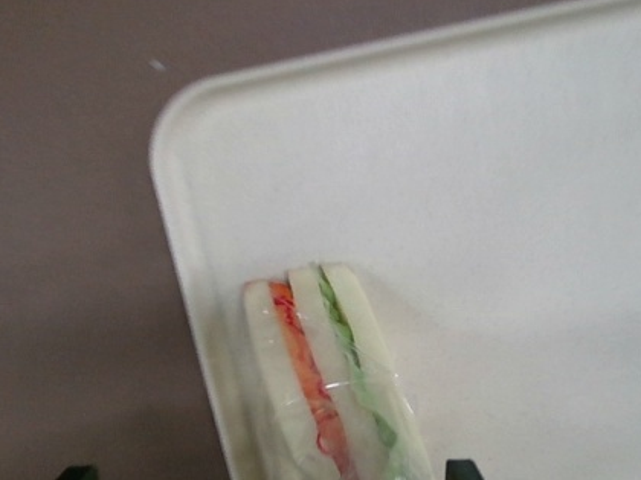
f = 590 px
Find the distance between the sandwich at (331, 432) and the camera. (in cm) 21.6 cm.
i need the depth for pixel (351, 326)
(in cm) 24.7 cm.
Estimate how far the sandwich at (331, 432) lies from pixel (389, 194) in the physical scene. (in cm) 10.7 cm.
